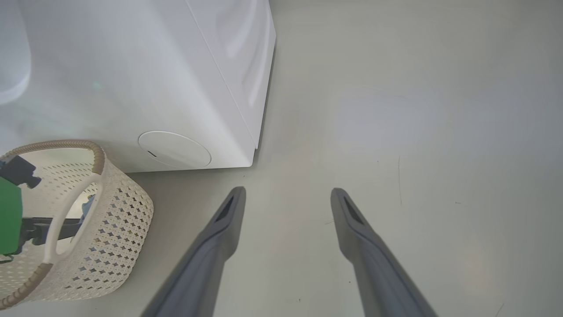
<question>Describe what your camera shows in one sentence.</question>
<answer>My two gripper fingers are over a plain grey floor, with a white appliance at the upper left and a perforated laundry basket holding some items at the lower left.</answer>
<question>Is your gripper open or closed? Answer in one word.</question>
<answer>Open</answer>
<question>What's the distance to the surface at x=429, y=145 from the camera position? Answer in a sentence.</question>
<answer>The surface at x=429, y=145 lies at roughly 13.1 inches from the camera.</answer>
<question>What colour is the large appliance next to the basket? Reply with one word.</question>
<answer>White</answer>
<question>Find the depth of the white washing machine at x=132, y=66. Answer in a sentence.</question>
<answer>The white washing machine at x=132, y=66 sits 8.0 inches from the camera.</answer>
